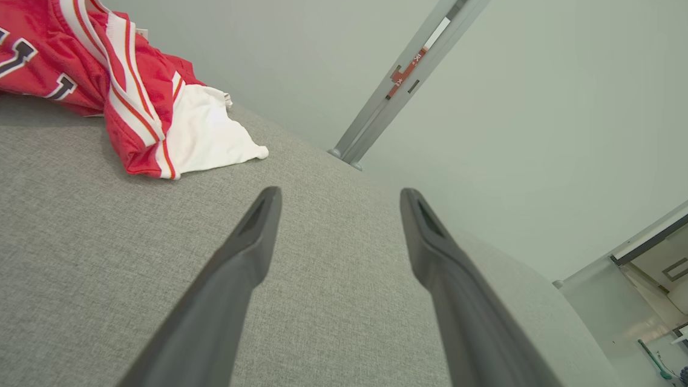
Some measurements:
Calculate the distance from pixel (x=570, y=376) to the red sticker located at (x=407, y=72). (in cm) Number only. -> 61.1
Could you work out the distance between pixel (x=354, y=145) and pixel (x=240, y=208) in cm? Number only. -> 54.7
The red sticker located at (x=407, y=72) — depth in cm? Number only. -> 67.2
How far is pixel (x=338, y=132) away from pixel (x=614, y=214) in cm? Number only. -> 90.6
